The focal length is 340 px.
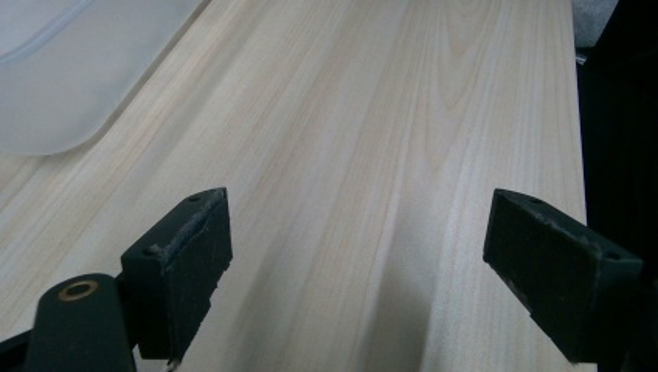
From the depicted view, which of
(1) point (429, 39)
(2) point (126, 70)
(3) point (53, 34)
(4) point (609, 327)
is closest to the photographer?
(4) point (609, 327)

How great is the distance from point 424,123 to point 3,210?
17.6cm

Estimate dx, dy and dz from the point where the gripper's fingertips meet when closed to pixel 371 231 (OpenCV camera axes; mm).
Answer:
(7, 11, 21)

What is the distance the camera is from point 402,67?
0.597 ft

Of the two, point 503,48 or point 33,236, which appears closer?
point 33,236

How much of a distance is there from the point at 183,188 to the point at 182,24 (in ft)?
0.306

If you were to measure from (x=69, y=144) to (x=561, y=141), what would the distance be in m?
0.222

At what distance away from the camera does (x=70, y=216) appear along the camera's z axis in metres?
0.125

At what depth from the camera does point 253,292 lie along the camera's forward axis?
120 millimetres

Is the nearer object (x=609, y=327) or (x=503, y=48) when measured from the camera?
(x=609, y=327)

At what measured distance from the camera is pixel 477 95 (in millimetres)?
177

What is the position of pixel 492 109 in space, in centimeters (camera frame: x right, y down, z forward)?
(8.5, -4.0, 17.3)

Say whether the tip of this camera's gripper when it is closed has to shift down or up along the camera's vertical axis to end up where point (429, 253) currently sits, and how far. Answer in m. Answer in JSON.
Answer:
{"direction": "down", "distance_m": 0.019}

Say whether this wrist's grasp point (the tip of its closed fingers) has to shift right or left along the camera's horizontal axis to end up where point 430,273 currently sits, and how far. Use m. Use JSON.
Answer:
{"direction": "right", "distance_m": 0.029}

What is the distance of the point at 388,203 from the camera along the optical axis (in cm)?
14.2

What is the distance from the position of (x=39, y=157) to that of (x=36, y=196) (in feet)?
0.059

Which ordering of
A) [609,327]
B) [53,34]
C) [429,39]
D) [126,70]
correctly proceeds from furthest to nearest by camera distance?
[429,39] > [126,70] > [53,34] > [609,327]

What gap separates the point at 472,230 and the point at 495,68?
10.4 cm

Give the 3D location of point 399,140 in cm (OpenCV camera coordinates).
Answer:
(3.3, -2.2, 15.8)

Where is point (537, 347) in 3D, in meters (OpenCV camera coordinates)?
(0.074, 0.058, 0.119)

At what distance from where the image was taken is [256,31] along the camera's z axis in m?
0.183

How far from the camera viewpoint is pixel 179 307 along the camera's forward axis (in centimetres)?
6.8

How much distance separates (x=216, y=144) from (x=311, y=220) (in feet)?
0.178

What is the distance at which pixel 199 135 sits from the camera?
5.83 inches

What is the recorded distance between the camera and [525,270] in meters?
0.070

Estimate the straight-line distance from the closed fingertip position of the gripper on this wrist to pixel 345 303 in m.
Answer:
0.035

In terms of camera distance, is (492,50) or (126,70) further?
(492,50)
